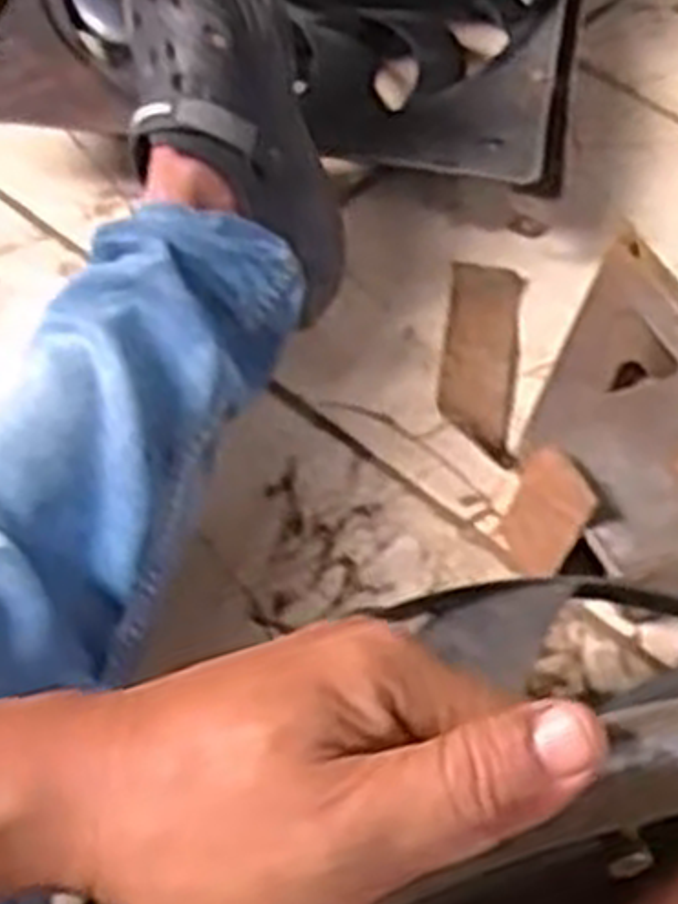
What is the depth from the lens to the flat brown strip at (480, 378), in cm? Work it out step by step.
Edge pixels: (507, 268), (499, 467)
Physical size across the view ≈ 13.8 cm
Size in the image = √((507 − 499)² + (467 − 268)²) = 199 px
Focal length ≈ 1430 px
Depth = focal length × physical size / size in the image = 1430 × 13.8 / 199 = 99.2 cm
